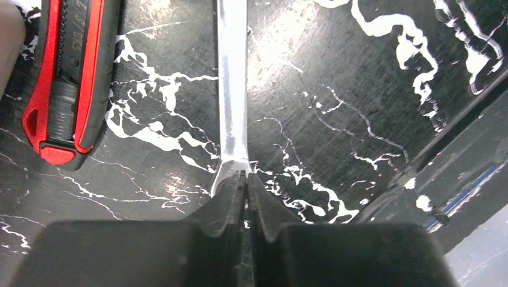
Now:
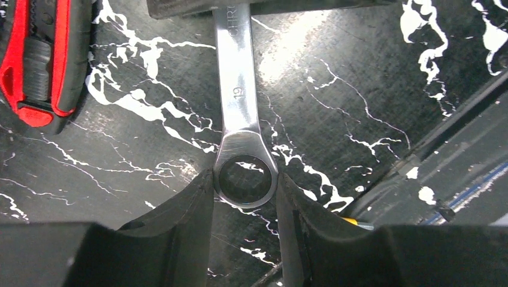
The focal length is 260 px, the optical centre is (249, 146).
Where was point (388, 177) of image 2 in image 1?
[388, 189]
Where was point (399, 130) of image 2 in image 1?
[398, 146]
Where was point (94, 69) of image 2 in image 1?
[114, 104]
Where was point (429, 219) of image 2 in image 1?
[426, 225]
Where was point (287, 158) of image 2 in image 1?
[298, 177]
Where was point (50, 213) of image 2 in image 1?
hidden
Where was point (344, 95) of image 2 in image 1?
[348, 118]
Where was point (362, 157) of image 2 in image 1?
[365, 172]
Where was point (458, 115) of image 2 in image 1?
[447, 129]
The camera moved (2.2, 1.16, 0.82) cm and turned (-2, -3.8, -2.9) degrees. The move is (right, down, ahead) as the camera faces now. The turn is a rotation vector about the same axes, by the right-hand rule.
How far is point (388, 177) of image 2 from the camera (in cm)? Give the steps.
Same point in image 1: (388, 189)
Lens distortion: small
With the camera's turn undone = (388, 189) rotated by (2, 3.8, 2.9) degrees = (408, 189)
Shift in x = 408 - 388 = 20 px
Pixels from centre = 408 - 249 = 159 px
Depth = (focal length * move right - pixels from centre * move ahead) / shift = (260 * 2.2 - 159 * 0.82) / 20 = (572 - 130.38) / 20 = 441.62 / 20 = 22.1 cm
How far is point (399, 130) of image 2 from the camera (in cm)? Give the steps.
Same point in image 1: (398, 146)
Lens distortion: small
With the camera's turn undone = (398, 146) rotated by (2, 3.8, 2.9) degrees = (422, 145)
Shift in x = 422 - 399 = 23 px
Pixels from centre = 422 - 249 = 173 px
Depth = (focal length * move right - pixels from centre * move ahead) / shift = (260 * 2.2 - 173 * 0.82) / 23 = (572 - 141.86) / 23 = 430.14 / 23 = 18.7 cm
